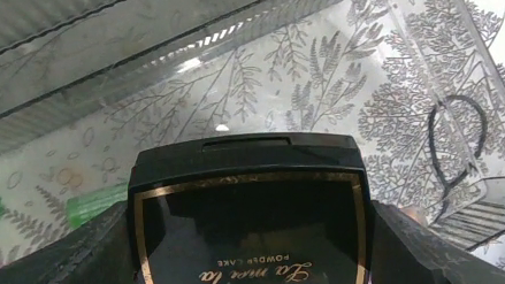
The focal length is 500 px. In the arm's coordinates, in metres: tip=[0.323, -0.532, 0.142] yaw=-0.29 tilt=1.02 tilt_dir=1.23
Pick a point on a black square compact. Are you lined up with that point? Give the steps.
Black square compact: at (249, 256)
Going straight down, the gripper lands at: (259, 214)
Gap right in the image ≈ -0.004 m
Gap up in the image ≈ -0.012 m
Image right, in the arm's axes = (cos(yaw), sin(yaw)) = (cos(-0.29), sin(-0.29)) = (0.958, -0.286)
Image up, in the arm's axes = (-sin(yaw), cos(yaw)) = (0.286, 0.958)
Move = gap right × image right + gap up × image up = -0.004 × (0.958, -0.286) + (-0.012) × (0.286, 0.958) = (-0.007, -0.010) m
Target = tip + move = (0.323, -0.532) + (-0.007, -0.010) = (0.316, -0.542) m
Distance to move = √((-0.007)² + (-0.010)²) = 0.012 m
Lined up (within 0.02 m)? 0.012 < 0.02, so yes
